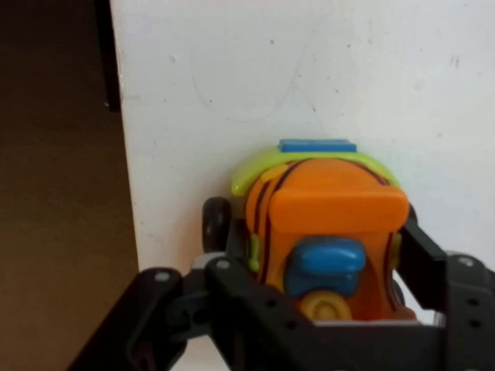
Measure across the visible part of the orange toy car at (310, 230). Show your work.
True span ~ 7.7 cm
Endpoints: (202, 230), (398, 230)
Apparent span = 398 - 202 = 196 px
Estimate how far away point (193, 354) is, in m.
0.20
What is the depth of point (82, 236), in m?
0.94
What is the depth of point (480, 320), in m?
0.09
